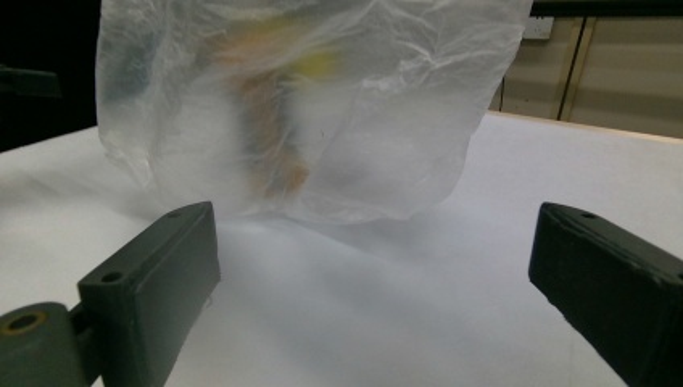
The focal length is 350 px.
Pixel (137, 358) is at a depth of 6.3 cm.
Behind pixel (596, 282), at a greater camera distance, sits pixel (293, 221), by 21.8 cm.
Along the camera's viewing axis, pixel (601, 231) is 7.8 cm out.
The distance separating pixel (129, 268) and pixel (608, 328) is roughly 9.7 cm.
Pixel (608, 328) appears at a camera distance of 7.4 cm.
